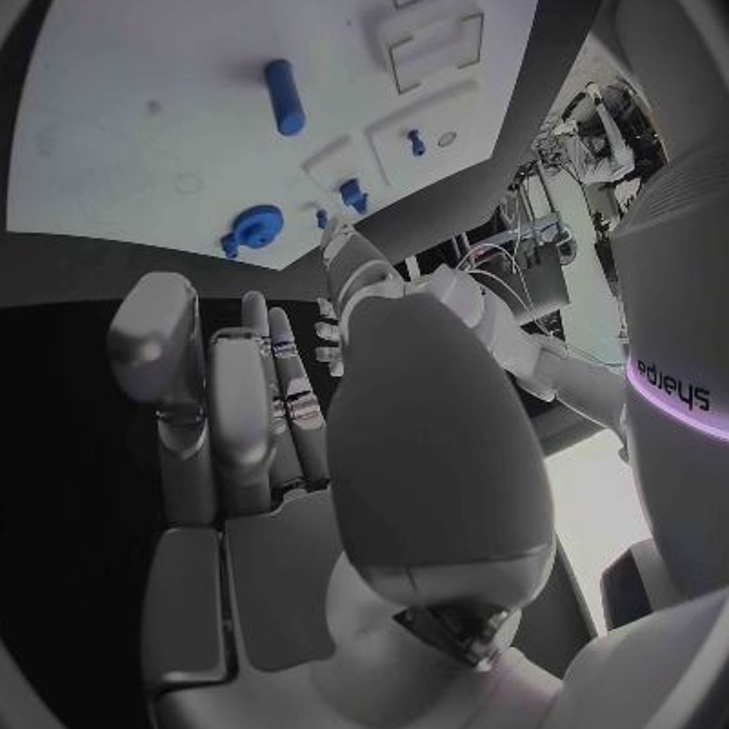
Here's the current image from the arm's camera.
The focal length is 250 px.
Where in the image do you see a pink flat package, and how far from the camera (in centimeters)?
There isn't a pink flat package in this view.
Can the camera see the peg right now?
yes
